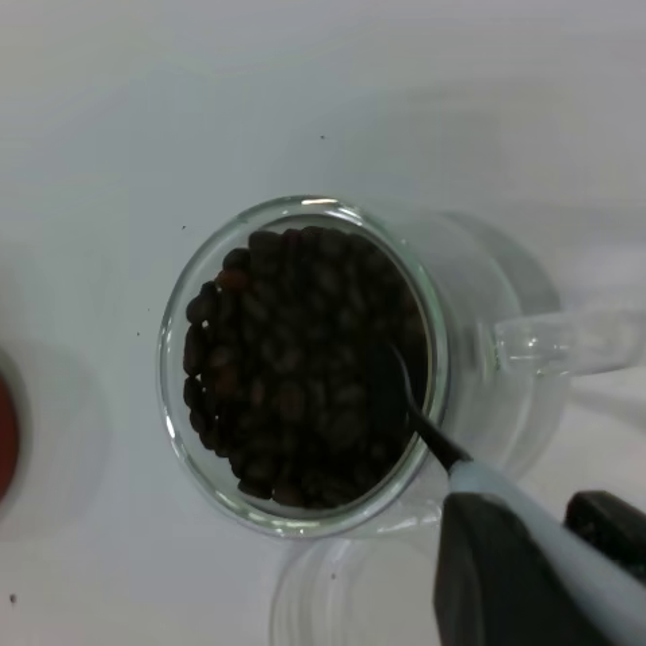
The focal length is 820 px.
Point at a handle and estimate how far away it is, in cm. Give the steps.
Location: (590, 342)
Edge pixels: (568, 312), (574, 373)
Apparent size = √((574 − 568)² + (373 − 312)²) = 61 px
Physical size ≈ 1.8 cm
Depth = focal length × physical size ÷ apparent size = 820 × 1.8 ÷ 61 = 24.2 cm
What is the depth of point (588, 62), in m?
0.244
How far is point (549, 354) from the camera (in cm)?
24.5
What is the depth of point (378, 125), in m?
0.283
